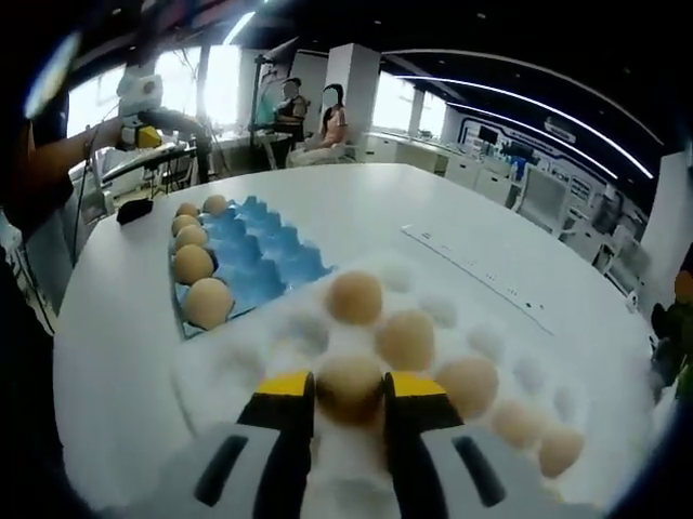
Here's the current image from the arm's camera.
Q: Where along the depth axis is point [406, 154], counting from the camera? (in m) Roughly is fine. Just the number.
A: 2.84
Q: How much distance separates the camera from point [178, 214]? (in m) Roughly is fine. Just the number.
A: 0.25
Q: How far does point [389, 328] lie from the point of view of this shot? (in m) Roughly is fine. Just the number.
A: 0.15
